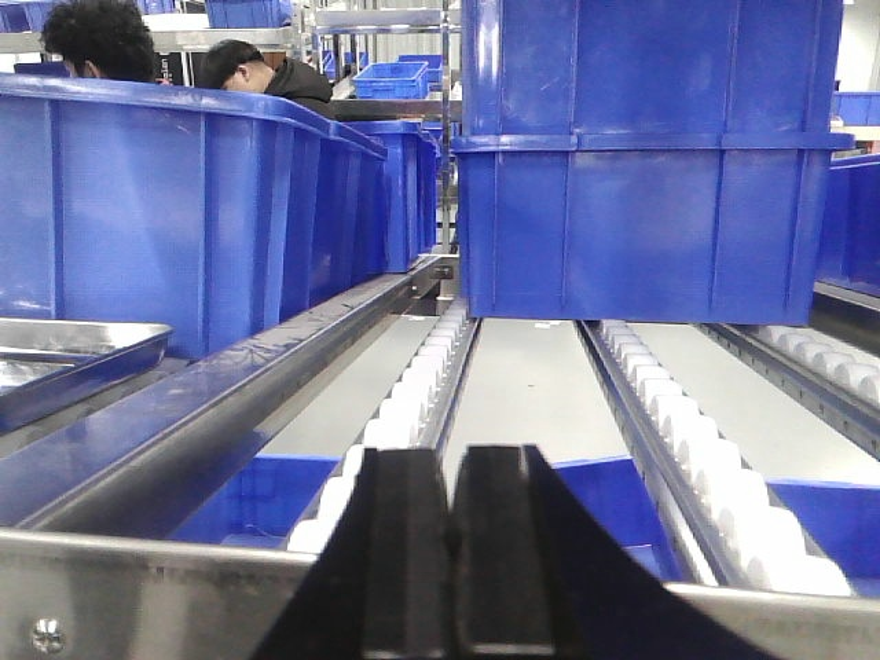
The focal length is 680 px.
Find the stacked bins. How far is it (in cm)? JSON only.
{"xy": [645, 167], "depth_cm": 60.5}
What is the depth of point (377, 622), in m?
0.07
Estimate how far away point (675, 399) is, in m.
0.40
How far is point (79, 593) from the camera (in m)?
0.16
